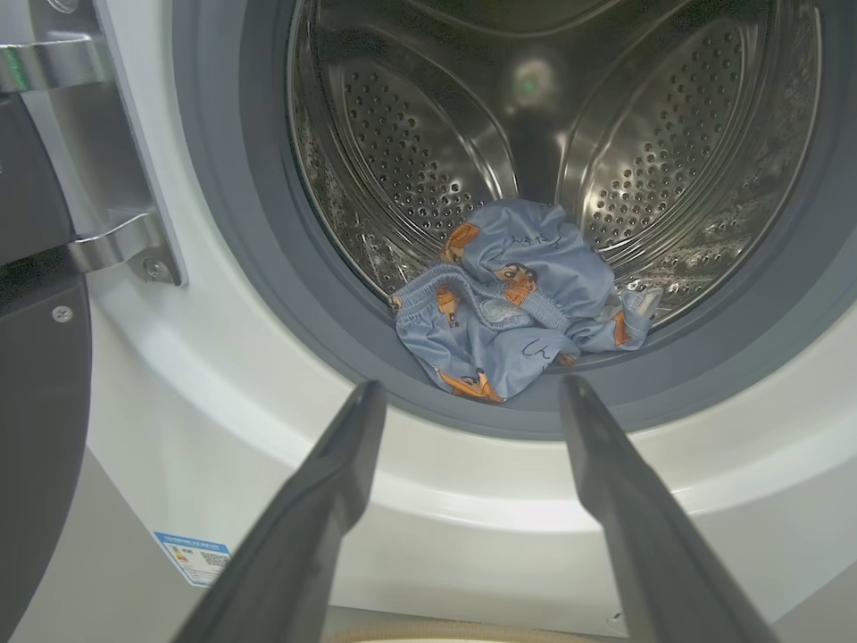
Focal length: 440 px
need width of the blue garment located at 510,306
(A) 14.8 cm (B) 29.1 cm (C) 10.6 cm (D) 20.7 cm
A
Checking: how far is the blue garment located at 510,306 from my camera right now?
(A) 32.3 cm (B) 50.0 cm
A
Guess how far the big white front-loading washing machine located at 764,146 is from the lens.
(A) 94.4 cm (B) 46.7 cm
B
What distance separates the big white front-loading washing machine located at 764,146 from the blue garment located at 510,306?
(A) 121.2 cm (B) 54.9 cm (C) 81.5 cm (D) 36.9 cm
D
